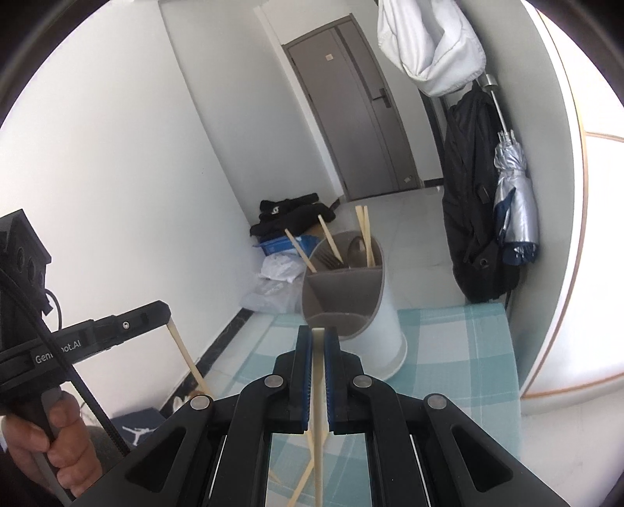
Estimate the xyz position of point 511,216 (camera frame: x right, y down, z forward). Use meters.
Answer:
(0.306, -0.086, 0.284)

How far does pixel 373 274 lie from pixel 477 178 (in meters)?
0.29

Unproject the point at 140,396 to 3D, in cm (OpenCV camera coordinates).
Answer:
(-77.8, 55.0, 73.1)

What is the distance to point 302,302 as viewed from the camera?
29.6 centimetres

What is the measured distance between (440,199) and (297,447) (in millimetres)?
2035

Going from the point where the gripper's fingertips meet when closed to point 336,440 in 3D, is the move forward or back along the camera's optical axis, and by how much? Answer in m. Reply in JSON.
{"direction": "forward", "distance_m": 0.107}

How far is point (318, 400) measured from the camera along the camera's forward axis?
11.2 centimetres

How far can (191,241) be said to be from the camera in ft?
3.51

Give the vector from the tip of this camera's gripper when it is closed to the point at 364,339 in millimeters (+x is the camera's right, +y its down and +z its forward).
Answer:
(48, 36, 115)

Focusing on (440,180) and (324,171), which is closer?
(440,180)

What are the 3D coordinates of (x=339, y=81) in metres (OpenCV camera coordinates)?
(0.212, -1.884, 1.838)

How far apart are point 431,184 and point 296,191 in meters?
1.36

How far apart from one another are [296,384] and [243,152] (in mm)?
1661

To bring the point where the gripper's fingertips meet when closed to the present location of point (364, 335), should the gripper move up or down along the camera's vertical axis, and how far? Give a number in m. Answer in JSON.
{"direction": "down", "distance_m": 0.031}

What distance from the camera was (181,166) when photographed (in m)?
1.01

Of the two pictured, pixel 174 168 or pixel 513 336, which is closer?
pixel 513 336

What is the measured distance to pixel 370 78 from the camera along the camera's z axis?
1.72m

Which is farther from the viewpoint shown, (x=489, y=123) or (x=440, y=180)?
(x=440, y=180)

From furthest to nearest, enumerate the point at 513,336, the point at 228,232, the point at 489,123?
the point at 228,232 → the point at 513,336 → the point at 489,123

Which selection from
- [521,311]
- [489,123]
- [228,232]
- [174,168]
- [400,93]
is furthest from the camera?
[400,93]

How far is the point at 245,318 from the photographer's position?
4.312 ft

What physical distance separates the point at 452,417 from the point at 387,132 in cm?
249.2

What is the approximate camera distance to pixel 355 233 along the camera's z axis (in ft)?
0.94

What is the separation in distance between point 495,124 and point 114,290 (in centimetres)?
126.9

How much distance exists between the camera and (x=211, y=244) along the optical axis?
117.5cm

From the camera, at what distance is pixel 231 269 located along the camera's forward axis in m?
1.28

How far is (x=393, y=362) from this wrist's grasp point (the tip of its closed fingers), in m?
0.20
